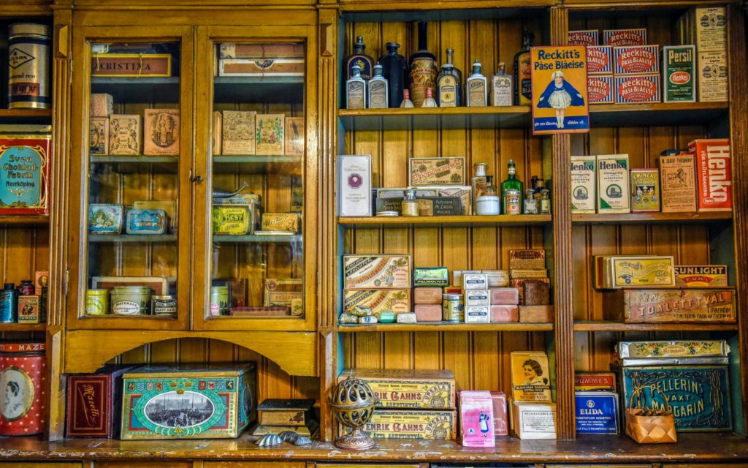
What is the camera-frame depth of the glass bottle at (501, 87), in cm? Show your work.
Edges: (501, 61), (501, 106)
Real span parallel to the image plane ≈ 19.0 cm
Apparent span = 106 - 61 = 45 px
Focal length ≈ 570 px
Depth = focal length * real span / apparent span = 570 * 19.0 / 45 = 240.7 cm
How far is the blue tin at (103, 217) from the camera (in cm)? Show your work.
Edges: (88, 218), (123, 218)
Real span parallel to the image plane ≈ 14.9 cm
Apparent span = 123 - 88 = 35 px
Depth = focal length * real span / apparent span = 570 * 14.9 / 35 = 242.7 cm
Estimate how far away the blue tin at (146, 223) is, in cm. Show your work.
Edges: (125, 221), (166, 222)
Real span parallel to the image plane ≈ 17.3 cm
Apparent span = sqrt((166 - 125)^2 + (222 - 221)^2) = 41 px
Depth = focal length * real span / apparent span = 570 * 17.3 / 41 = 240.5 cm
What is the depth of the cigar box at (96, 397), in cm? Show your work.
Edges: (106, 365), (106, 438)
Real span parallel to the image plane ≈ 29.7 cm
Apparent span = 438 - 365 = 73 px
Depth = focal length * real span / apparent span = 570 * 29.7 / 73 = 231.9 cm
